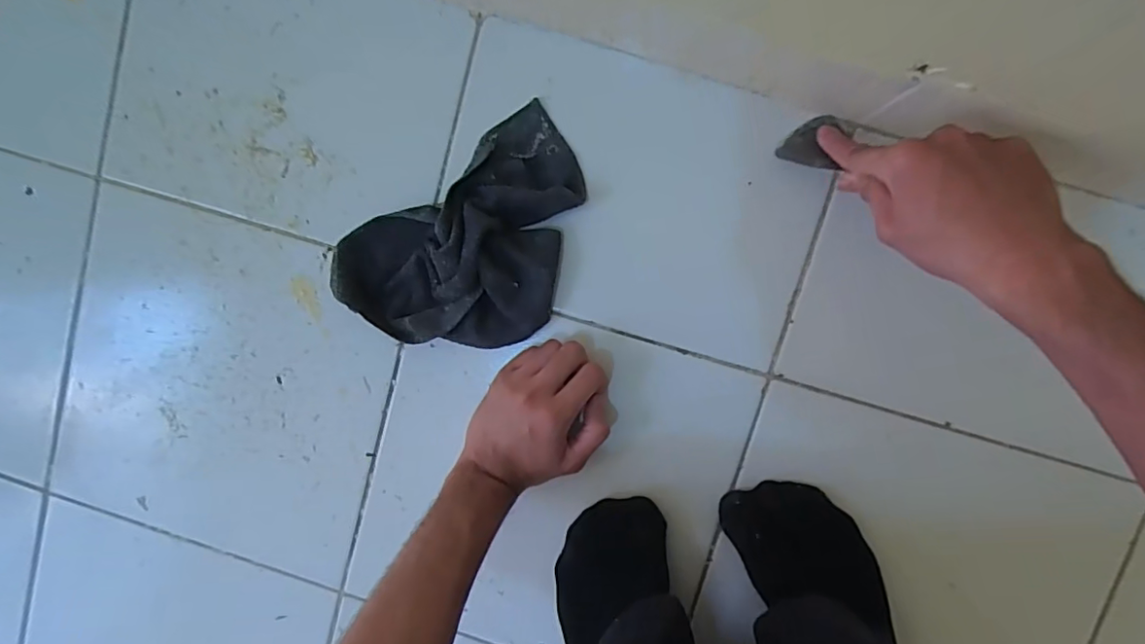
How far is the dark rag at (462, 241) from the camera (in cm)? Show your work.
Endpoints: (341, 303), (565, 139)
True size ≈ 21.9 cm
Apparent size = √((565 − 341)² + (303 − 139)²) = 278 px
Focal length ≈ 570 px
Distance from the camera = focal length × true size ÷ apparent size = 570 × 21.9 ÷ 278 = 44.9 cm
